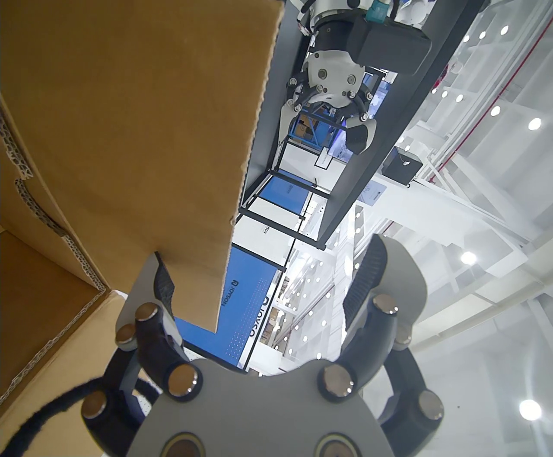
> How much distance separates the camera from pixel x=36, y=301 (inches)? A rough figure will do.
Around 7 in.
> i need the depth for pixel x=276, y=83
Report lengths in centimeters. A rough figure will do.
Approximately 55 cm.
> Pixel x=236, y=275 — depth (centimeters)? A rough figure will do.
Maybe 265 cm.
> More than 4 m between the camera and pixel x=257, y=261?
No.
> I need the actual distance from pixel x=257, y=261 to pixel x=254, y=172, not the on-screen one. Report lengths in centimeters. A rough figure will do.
Just about 222 cm.
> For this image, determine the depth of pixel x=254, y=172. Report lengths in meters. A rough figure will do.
I'd say 0.78 m.
